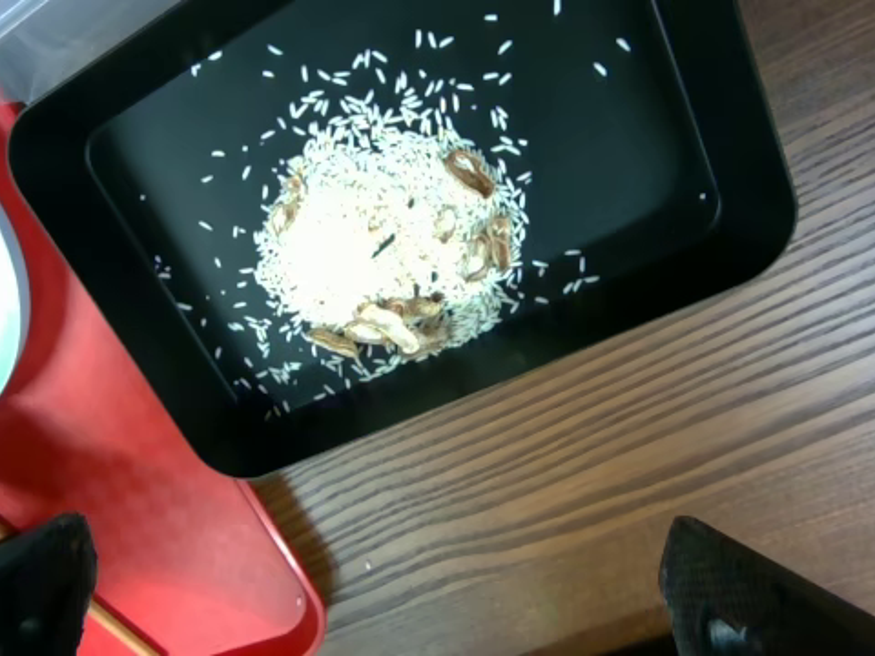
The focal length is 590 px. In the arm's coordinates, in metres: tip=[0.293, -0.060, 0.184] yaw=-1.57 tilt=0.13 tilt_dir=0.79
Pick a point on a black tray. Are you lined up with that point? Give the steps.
Black tray: pixel (660, 190)
Where the gripper would land: (417, 268)
Gap right in the picture ~ 0.103 m
Gap up in the picture ~ 0.036 m
Picture right, in the arm's axes = (cos(yaw), sin(yaw)) = (cos(-1.57), sin(-1.57)) = (0.001, -1.000)
Picture up, in the arm's axes = (-sin(yaw), cos(yaw)) = (1.000, 0.001)
Move = gap right * picture right + gap up * picture up = 0.103 * (0.001, -1.000) + 0.036 * (1.000, 0.001) = (0.036, -0.103) m
Goal = tip + move = (0.293, -0.060) + (0.036, -0.103) = (0.329, -0.163) m
Length of the move = sqrt(0.036**2 + (-0.103)**2) = 0.109 m
Lined up (within 0.02 m)? 0.109 >= 0.02, so no
